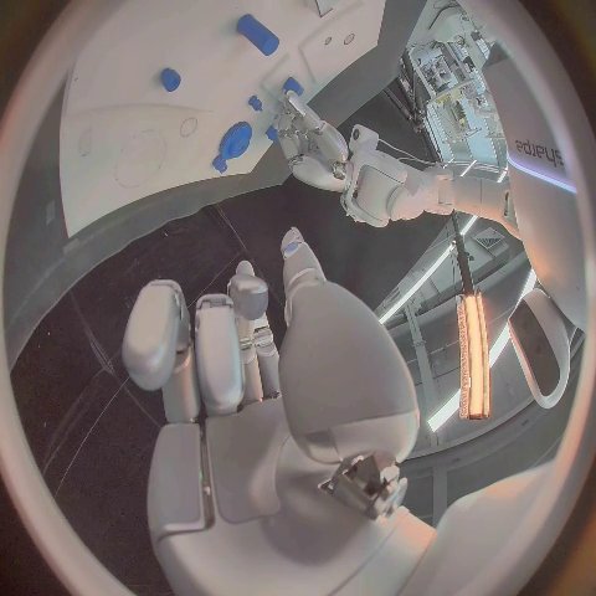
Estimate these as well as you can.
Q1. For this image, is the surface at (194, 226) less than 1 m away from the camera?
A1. yes

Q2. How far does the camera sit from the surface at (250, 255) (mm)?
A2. Depth: 880 mm.

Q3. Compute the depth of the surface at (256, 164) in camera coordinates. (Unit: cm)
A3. The camera is 38.6 cm from the surface at (256, 164).

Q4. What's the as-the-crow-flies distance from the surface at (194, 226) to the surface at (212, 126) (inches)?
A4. The distance is about 24.1 in.

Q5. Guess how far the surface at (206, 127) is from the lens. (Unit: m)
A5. 0.158 m from the camera.

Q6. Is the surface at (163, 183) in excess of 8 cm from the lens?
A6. yes

